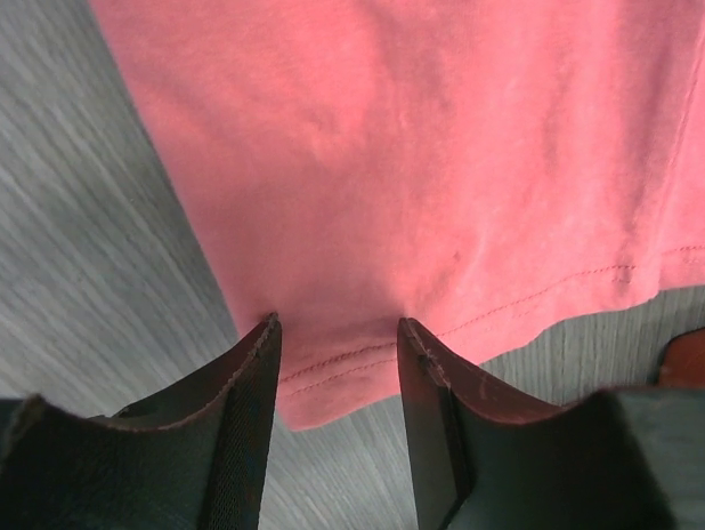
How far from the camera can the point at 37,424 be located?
3.4cm

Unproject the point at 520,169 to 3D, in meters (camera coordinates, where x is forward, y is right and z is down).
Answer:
(0.134, 0.051, -0.029)

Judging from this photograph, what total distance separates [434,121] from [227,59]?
53 mm

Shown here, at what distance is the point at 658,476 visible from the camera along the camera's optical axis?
0.031 meters

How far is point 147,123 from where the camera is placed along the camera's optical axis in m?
0.108

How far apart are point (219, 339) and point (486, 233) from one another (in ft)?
0.315

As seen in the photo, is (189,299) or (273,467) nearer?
(189,299)

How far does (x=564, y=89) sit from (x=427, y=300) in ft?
0.246

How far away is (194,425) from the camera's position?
0.060 meters

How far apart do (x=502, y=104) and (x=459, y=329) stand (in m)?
0.078

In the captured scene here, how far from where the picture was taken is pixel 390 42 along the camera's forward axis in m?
0.107

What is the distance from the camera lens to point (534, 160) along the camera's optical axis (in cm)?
13.4

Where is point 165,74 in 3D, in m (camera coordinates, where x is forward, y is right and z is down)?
(0.101, -0.042, -0.043)

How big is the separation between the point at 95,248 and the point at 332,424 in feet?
0.388

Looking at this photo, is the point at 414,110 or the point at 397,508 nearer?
the point at 414,110

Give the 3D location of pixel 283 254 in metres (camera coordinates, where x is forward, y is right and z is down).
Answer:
(0.134, -0.021, -0.003)

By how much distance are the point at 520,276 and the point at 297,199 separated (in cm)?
8.3

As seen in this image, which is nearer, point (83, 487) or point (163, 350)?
point (83, 487)

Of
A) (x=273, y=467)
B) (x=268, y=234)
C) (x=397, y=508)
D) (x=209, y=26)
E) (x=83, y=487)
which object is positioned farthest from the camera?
(x=397, y=508)

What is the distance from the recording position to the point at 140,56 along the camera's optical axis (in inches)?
3.87

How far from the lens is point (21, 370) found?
14.0 centimetres

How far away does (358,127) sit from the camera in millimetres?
119

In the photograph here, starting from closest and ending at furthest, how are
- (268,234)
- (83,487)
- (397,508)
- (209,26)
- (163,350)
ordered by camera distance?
1. (83,487)
2. (209,26)
3. (268,234)
4. (163,350)
5. (397,508)
